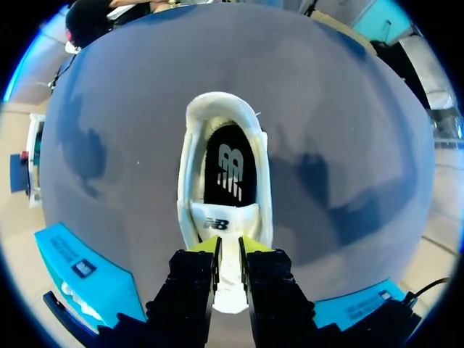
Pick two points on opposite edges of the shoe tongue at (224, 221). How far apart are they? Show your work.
Real size ~ 5.2 cm
Opposite edges: (193, 221), (259, 221)
Apparent size = 259 - 193 = 66 px
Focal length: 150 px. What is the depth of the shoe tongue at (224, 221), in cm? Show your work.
Depth = focal length * real size / apparent size = 150 * 5.2 / 66 = 11.8 cm
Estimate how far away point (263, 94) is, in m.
0.19
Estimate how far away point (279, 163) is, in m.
0.20
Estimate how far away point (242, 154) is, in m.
0.16
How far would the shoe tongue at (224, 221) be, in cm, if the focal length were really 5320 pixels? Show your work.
Depth = focal length * real size / apparent size = 5320 * 5.2 / 66 = 419.2 cm
